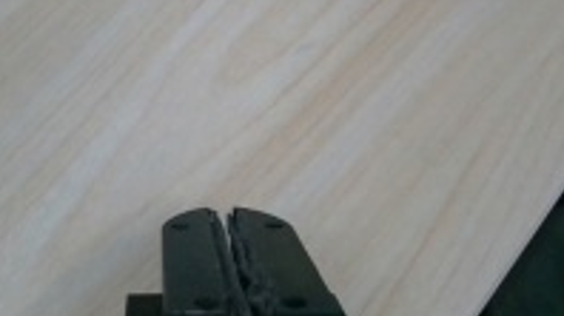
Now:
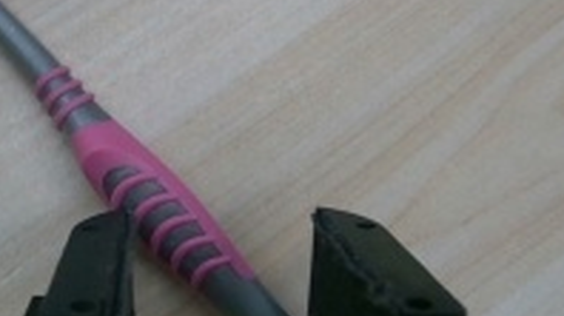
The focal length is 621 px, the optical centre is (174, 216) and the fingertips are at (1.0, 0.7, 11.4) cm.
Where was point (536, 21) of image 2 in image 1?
[183, 5]
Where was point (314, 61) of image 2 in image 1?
out of view
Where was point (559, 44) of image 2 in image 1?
[211, 19]
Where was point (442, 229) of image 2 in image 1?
[118, 224]
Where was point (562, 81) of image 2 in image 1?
[220, 52]
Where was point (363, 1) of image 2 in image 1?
[1, 31]
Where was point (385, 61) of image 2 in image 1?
[33, 78]
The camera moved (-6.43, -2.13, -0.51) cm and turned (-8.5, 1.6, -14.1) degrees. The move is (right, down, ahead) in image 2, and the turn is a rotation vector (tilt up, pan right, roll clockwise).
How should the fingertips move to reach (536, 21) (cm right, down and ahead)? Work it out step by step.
Match in image 1: (183, 5)
Lens distortion: small
Corrected for the turn = (183, 5) rotated by (8.5, -1.6, 14.1) degrees = (232, -96)
Disparity in x = 232 − 536 = -304 px
Pixels from centre = 232 − 174 = 58 px
Depth = (focal length × move right − pixels from centre × move ahead) ÷ disparity = (621 × (-6.43) − 58 × (-0.51)) ÷ (-304) = (-3993.03 − (-29.58)) ÷ (-304) = -3963.45 ÷ (-304) = 13.0 cm
Right of the camera = (x − centre x) × depth ÷ focal length = (536 − 174) × 13.0 ÷ 621 = 7.6 cm
Down from the camera = (y − centre y) × depth ÷ focal length = (21 − 216) × 13.0 ÷ 621 = -4.1 cm
Offset = (right, down, depth) − fingertips = (7.6, -4.1, 13.0) − (1.0, 0.7, 11.4) = (6.6, -4.8, 1.6) cm
Would closing now pinch that exact spot? no
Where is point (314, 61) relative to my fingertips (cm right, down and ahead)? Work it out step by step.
Match in image 1: out of view, so can't triangulate
Depth by eye ≈ 12.2 cm
Right of the camera = (x − centre x) × depth ÷ focal length = (314 − 174) × 12.2 ÷ 621 = 2.8 cm
Down from the camera = (y − centre y) × depth ÷ focal length = (61 − 216) × 12.2 ÷ 621 = -3.0 cm
Offset = (right, down, depth) − fingertips = (2.8, -3.0, 12.2) − (1.0, 0.7, 11.4) = (1.8, -3.7, 0.8) cm
Would closing now pinch that exact spot? no
